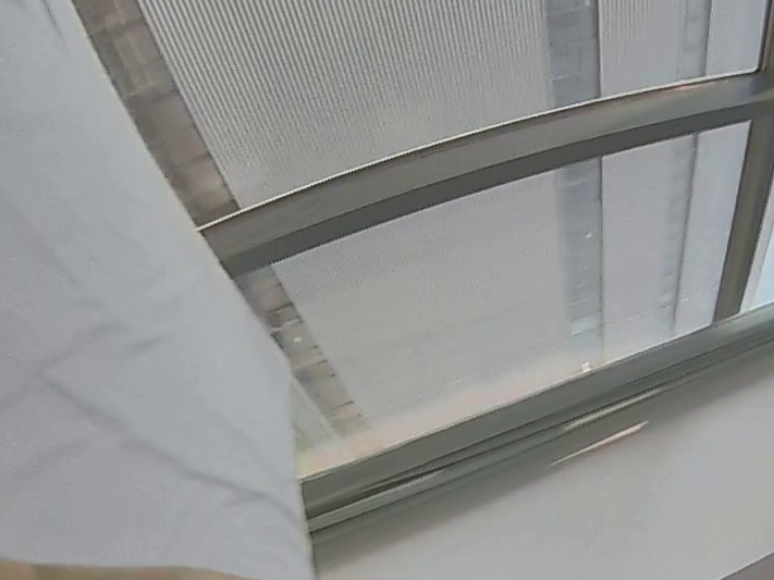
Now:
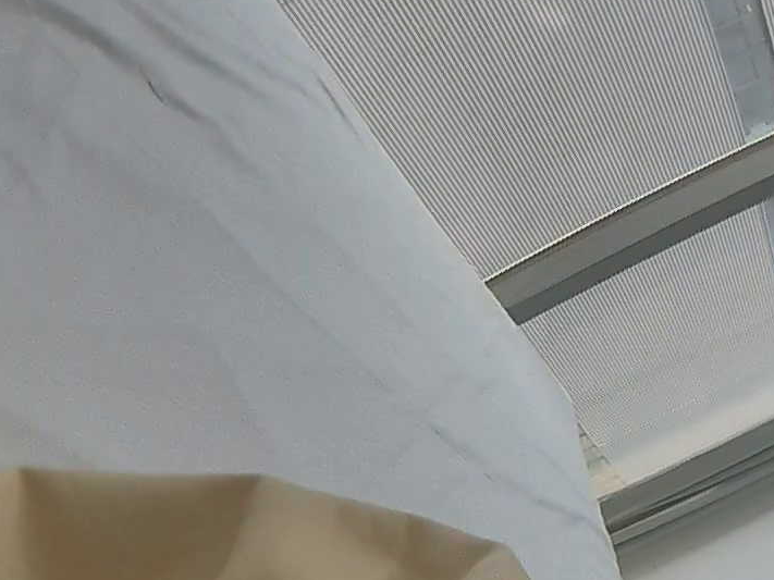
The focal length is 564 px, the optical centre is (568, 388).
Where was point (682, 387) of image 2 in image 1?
[414, 364]
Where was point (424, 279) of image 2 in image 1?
[99, 214]
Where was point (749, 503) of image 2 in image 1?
[479, 488]
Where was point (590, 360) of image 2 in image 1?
[314, 325]
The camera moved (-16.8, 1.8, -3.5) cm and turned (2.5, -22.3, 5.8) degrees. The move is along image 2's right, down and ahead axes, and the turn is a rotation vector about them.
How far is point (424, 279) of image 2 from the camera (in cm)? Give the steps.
In image 1: (99, 214)
Lens distortion: too large to triangulate
Depth ≈ 94.9 cm
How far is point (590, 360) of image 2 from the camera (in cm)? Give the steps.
In image 1: (314, 325)
Lens distortion: too large to triangulate
Depth ≈ 172.2 cm
